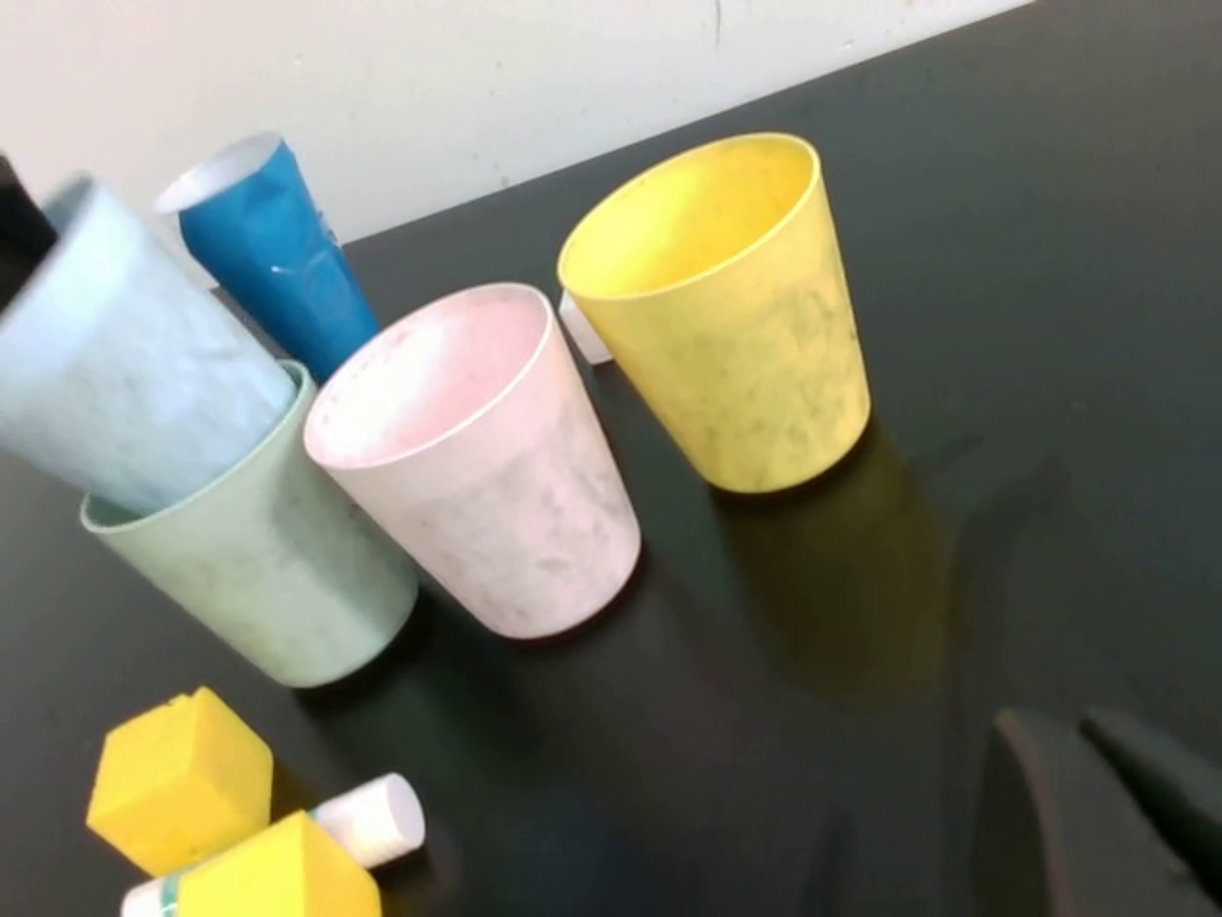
(1) Looking at the picture, would you say the pink cup @ 487,459 is left or right of the yellow cup @ 736,316?
Solution: left
(2) With the yellow cup @ 736,316 as the fixed target, is the pink cup @ 487,459 moved down or up in the image?
Solution: up
(3) is the pink cup @ 487,459 less than 10 cm across
Write 1 for yes and 0 for no.
Solution: 1
